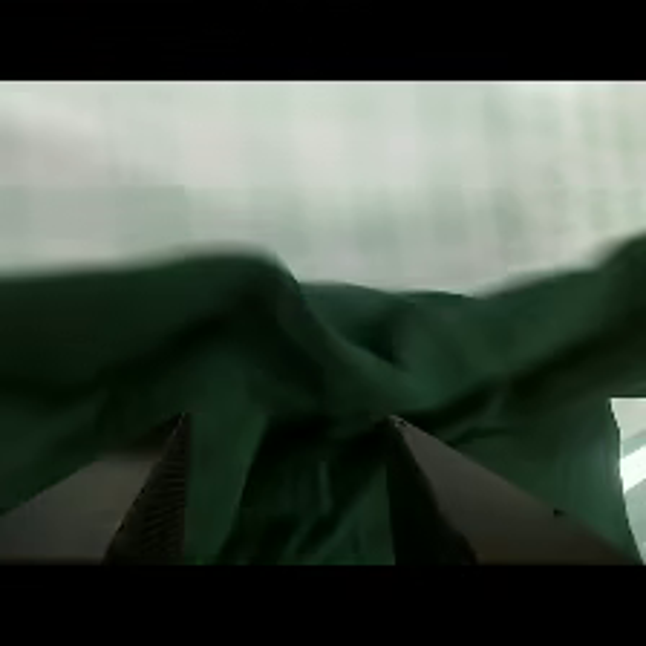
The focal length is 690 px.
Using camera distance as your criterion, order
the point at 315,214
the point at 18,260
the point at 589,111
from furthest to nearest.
the point at 589,111
the point at 315,214
the point at 18,260

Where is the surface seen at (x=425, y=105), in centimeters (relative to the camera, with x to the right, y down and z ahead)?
(8.5, -15.6, 47.3)

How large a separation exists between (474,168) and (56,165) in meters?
0.314

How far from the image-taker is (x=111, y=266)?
312mm

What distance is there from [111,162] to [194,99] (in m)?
0.061

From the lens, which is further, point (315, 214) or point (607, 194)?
point (607, 194)

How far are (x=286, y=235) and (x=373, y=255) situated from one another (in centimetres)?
6.8

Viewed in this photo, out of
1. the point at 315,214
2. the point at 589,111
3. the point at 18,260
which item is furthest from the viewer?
the point at 589,111

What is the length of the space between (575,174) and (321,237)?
1.037ft

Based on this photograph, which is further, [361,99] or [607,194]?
[607,194]

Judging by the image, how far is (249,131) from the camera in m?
0.370

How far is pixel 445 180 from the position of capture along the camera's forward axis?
48.0 cm

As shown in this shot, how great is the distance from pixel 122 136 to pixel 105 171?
0.78 inches

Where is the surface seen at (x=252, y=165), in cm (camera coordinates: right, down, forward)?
(-2.6, -9.0, 37.0)

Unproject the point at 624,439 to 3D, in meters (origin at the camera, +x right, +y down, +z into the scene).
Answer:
(0.291, 0.095, 0.625)

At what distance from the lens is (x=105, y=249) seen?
12.22 inches

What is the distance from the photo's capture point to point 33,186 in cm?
29.0

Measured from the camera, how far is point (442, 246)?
47.1 cm

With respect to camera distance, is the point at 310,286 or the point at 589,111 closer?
the point at 310,286

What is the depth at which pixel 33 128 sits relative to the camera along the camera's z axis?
29.2 centimetres

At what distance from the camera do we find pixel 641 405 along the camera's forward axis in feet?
2.132

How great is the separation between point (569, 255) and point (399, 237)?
0.705ft

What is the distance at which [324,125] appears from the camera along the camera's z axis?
0.407 metres
